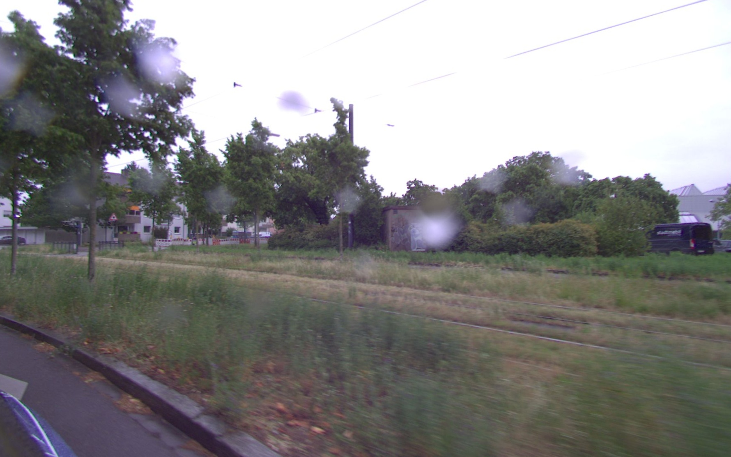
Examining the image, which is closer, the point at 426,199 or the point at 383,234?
the point at 383,234

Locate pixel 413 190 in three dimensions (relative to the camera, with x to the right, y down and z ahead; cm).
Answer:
(690, -530, 5839)

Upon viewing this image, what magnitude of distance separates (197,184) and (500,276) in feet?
63.0

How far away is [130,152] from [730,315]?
1236cm

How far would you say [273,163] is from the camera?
22026 millimetres

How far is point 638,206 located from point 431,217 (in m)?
11.4

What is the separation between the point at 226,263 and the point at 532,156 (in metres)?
69.8

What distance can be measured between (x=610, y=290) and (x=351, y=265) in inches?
359

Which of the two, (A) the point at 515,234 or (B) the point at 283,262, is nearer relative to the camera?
(B) the point at 283,262

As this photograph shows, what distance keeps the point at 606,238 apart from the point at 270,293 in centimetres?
1931

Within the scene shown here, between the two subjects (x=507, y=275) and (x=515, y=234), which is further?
(x=515, y=234)

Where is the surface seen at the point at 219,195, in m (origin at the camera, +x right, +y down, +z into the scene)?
(-8.89, -1.94, 24.89)

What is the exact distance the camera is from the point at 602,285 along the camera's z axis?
9162 mm

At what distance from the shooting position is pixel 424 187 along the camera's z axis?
59.5 metres

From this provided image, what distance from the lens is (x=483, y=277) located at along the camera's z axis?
40.3 ft

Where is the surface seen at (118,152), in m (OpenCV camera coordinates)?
(-5.07, -1.51, 8.38)

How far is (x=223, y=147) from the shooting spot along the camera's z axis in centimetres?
2080

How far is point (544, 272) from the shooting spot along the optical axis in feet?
41.5

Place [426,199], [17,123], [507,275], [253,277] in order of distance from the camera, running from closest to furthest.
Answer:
[17,123], [507,275], [253,277], [426,199]

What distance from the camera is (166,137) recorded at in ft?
27.5

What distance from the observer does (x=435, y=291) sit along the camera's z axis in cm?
1159

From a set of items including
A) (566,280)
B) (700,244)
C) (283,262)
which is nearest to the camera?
(566,280)

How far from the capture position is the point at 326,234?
35.1 metres
